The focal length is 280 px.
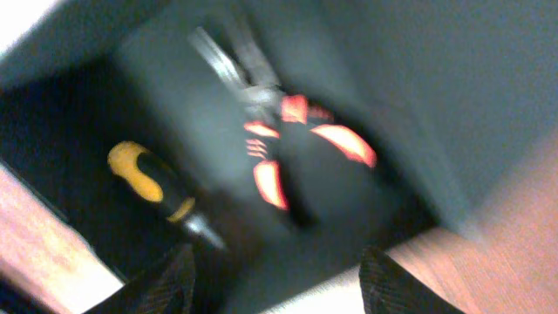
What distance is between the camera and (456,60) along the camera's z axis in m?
0.140

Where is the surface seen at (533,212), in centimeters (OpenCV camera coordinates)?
(21.5, 4.7, 23.4)

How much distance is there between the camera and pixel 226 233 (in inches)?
9.72

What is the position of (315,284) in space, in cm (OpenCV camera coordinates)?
(2.3, 7.8, 17.1)

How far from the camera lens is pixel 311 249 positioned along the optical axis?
0.206m

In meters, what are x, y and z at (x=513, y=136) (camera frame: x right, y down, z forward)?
(0.132, -0.011, 0.156)

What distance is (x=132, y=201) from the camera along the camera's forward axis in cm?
20.7

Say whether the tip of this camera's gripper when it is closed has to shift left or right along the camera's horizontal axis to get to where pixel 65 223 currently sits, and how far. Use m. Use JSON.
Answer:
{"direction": "left", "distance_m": 0.117}

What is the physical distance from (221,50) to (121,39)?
0.069 metres

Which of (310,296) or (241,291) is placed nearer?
(310,296)

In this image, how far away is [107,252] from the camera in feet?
0.553

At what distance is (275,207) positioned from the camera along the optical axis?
0.756ft

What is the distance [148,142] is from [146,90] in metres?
0.041

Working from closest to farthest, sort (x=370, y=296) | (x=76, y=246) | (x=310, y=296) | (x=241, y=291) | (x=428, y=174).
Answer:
(x=370, y=296) < (x=428, y=174) < (x=310, y=296) < (x=241, y=291) < (x=76, y=246)

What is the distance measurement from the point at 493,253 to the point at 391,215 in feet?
0.460

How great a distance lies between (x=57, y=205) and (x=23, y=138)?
44 mm

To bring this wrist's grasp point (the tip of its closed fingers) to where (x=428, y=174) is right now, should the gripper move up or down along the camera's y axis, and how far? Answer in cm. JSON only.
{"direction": "up", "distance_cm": 2.6}

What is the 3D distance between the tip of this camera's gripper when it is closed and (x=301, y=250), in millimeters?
126

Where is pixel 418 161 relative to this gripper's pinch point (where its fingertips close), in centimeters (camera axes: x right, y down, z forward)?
(7.2, -3.2, 4.9)

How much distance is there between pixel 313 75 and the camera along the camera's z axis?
0.202 meters

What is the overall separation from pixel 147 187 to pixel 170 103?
2.52 inches

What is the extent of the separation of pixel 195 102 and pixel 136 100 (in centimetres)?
4.6

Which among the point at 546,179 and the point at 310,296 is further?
the point at 546,179

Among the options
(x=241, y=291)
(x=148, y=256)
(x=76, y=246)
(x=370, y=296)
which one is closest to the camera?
(x=370, y=296)

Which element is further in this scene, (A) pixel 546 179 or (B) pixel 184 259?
(A) pixel 546 179

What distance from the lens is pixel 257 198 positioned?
0.235 metres

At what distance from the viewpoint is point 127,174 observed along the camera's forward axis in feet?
0.661
